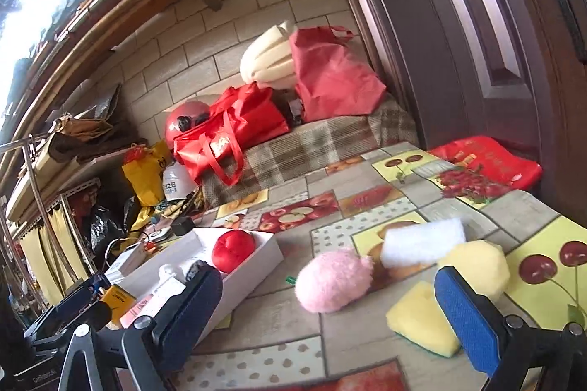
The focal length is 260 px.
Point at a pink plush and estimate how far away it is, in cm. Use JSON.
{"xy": [336, 278], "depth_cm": 21.6}
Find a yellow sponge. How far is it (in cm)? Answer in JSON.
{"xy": [417, 317], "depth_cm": 15.3}
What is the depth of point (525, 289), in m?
0.153
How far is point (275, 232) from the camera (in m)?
0.429
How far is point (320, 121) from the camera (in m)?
0.759
